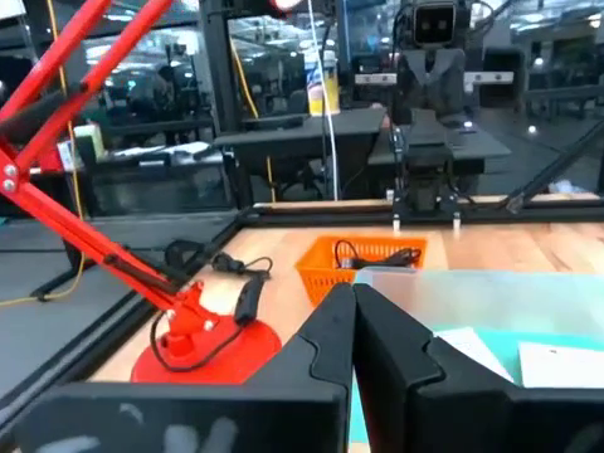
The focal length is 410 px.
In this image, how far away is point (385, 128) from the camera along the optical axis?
45.41 inches

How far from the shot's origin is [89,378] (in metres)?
0.413

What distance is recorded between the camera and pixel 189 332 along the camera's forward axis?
0.384m

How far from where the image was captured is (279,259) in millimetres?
661

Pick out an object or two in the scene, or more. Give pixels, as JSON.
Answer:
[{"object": "black coiled cable", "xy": [398, 258]}]

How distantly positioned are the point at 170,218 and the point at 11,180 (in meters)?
3.484

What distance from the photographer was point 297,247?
0.707m

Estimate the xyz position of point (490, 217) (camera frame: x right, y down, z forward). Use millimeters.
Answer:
(333, -17, 708)

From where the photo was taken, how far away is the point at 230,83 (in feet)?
3.776

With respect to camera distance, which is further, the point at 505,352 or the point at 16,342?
the point at 16,342

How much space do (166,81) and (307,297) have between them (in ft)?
10.357

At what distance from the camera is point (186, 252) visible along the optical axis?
2.234ft

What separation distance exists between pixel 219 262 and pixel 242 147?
1.911 ft

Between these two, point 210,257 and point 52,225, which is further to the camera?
point 210,257

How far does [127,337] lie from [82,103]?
26.9 centimetres

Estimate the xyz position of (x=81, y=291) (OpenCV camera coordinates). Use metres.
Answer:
(-1.366, 0.401, 2.548)

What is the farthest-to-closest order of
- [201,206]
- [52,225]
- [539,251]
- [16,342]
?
[201,206], [16,342], [539,251], [52,225]

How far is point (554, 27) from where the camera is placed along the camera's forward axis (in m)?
2.864
